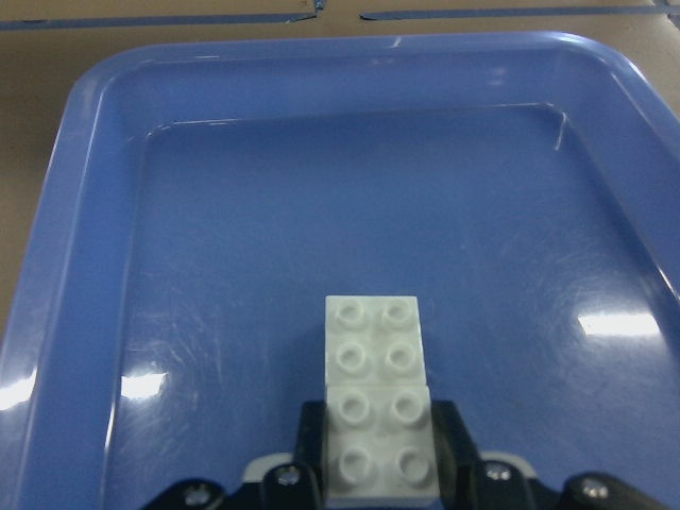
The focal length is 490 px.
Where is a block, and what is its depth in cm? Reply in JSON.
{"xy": [374, 344], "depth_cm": 15.9}
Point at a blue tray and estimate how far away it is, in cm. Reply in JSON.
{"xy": [490, 175], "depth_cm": 23.5}
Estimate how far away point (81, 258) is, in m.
0.174
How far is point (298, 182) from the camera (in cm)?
22.8
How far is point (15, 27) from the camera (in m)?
0.294
